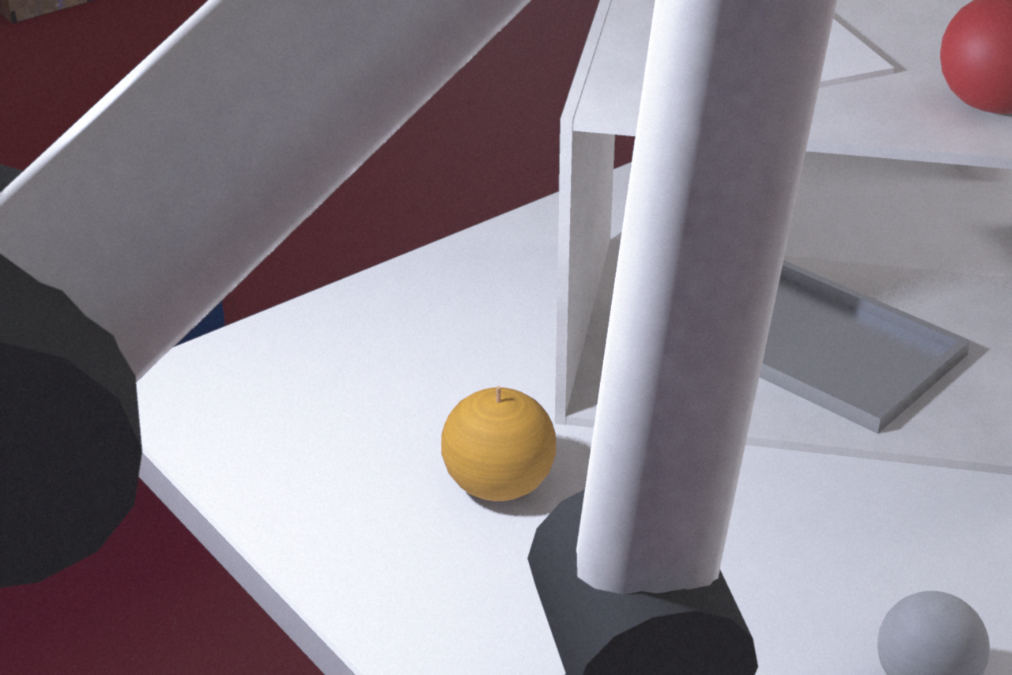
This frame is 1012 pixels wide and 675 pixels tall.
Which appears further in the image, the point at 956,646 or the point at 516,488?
the point at 516,488

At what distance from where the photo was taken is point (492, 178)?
3128mm

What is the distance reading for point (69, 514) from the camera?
44.8 centimetres

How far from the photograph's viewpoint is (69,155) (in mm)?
458

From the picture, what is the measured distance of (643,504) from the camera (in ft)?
2.28

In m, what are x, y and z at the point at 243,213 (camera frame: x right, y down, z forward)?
(-0.069, -0.033, 0.461)

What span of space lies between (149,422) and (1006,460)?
508mm

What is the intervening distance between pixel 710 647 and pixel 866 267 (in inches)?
20.45

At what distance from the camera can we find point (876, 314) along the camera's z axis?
3.721 ft

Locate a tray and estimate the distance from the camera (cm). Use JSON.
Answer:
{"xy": [852, 350], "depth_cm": 110.5}

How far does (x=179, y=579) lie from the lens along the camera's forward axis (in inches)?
89.97

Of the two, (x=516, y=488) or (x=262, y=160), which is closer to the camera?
(x=262, y=160)

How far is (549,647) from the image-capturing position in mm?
907

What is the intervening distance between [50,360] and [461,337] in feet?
2.35

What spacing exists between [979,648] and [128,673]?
4.906 ft

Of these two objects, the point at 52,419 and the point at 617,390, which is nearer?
the point at 52,419

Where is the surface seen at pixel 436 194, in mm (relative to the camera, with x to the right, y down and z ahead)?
(-121, -252, 3083)

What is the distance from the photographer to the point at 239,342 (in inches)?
44.42
